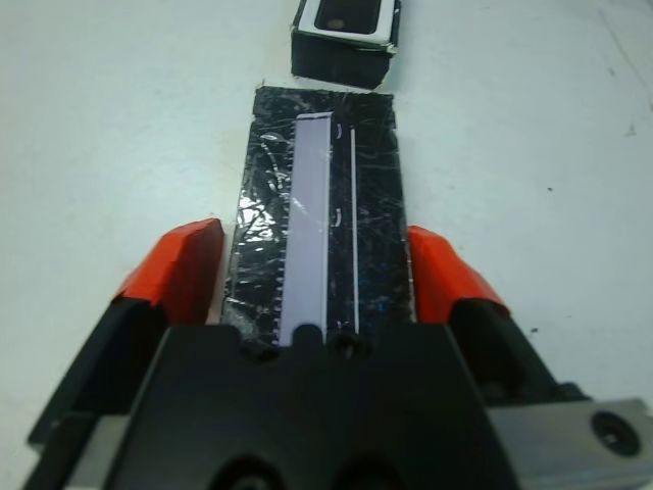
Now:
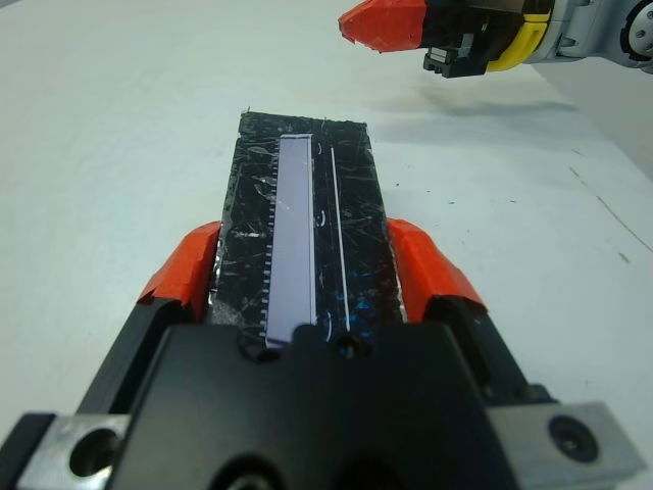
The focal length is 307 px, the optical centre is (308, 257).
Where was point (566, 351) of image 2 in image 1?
[533, 106]
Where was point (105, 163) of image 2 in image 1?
out of view
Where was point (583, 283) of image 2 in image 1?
[567, 74]
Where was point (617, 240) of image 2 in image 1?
[610, 58]
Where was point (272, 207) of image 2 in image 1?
moved
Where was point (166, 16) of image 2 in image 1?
out of view
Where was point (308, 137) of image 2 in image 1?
moved
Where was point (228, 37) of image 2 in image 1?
out of view
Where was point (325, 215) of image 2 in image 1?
moved
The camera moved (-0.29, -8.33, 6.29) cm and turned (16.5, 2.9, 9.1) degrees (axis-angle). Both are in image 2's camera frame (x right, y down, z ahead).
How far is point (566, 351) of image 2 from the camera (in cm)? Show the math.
Same point in image 1: (533, 106)
Lens distortion: small
With the camera's turn undone = (533, 106) rotated by (-16.5, -2.9, -9.1) degrees = (473, 180)
Disparity in y = 180 - 351 = -171 px
Pixels from centre = 180 - 257 = -77 px
Depth = (focal length * move down - pixels from centre * move ahead) / disparity = (307 * (-8.33) - (-77) * 6.29) / (-171) = (-2557.31 - (-484.33)) / (-171) = -2072.98 / (-171) = 12.1 cm
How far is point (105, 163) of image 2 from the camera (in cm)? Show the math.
Same point in image 1: out of view, so can't triangulate
Depth ~ 18.3 cm
